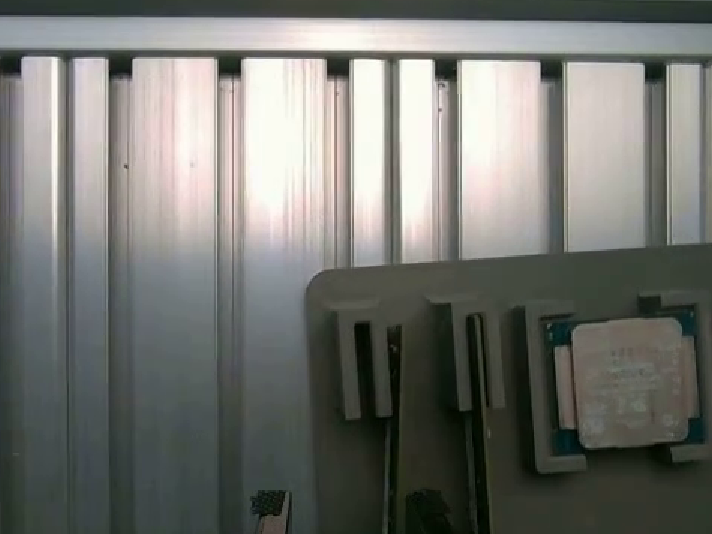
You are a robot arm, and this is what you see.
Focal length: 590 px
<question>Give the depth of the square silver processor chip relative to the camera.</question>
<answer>It's roughly 20 centimetres from the lens.</answer>
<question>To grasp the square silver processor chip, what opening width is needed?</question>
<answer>Maybe 4 centimetres.</answer>
